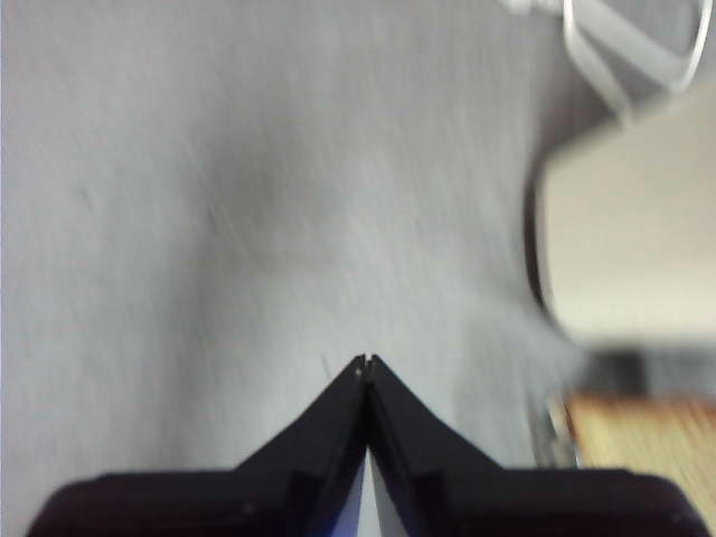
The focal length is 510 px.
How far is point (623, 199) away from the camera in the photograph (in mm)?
301

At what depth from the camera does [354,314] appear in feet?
1.129

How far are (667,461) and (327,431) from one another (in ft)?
1.032

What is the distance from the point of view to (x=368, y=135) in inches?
14.61

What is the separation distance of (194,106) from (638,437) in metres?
0.364

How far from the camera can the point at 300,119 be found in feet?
1.172

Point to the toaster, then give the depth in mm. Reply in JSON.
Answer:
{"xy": [627, 235], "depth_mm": 298}

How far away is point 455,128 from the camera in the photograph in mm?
396

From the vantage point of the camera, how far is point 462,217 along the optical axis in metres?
0.383

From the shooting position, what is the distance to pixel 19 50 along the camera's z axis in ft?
1.014

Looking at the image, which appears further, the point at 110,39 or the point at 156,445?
the point at 110,39

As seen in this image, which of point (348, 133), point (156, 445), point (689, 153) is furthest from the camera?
point (348, 133)

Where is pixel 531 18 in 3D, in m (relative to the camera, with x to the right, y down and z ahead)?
(0.142, -0.216, 0.440)

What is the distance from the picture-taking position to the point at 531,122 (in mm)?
419

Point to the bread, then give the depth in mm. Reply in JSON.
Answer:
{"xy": [649, 449], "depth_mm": 330}

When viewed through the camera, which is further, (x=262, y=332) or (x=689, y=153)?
(x=262, y=332)

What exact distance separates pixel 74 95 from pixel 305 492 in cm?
33.2

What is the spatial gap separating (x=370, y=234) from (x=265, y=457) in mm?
281

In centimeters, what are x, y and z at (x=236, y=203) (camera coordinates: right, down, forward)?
(-8.5, -4.3, 33.3)
